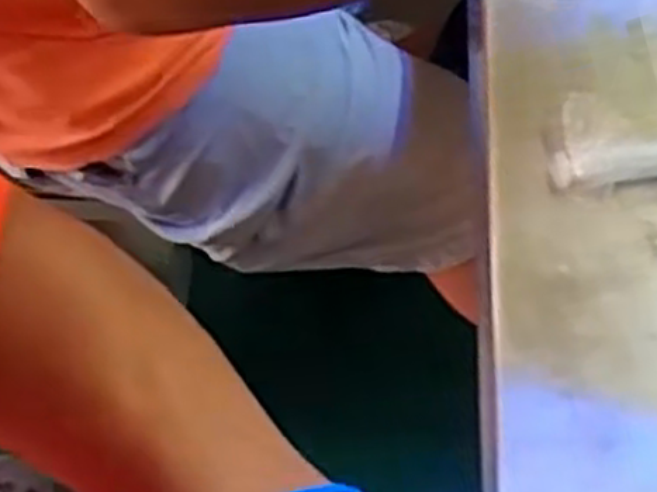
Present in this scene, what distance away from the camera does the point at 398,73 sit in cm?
92.9

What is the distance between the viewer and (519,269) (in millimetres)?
598

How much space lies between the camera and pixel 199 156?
853mm

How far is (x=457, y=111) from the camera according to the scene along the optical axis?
3.039 ft

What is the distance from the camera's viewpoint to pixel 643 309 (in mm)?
593

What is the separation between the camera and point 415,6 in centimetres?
112.9

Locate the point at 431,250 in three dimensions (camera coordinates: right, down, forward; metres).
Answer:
(0.093, 0.004, 0.982)

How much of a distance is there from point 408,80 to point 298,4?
0.368 m

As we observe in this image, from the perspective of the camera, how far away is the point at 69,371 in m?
0.406

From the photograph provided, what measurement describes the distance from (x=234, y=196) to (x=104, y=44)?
0.554ft

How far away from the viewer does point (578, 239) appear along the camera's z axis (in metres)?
0.616

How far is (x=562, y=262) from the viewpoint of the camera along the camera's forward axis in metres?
0.607

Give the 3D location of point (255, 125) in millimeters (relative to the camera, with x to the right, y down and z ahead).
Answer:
(-57, -94, 847)

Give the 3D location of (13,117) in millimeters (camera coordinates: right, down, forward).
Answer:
(-232, -95, 800)

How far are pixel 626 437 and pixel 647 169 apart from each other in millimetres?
172

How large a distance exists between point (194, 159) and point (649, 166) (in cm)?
36.4
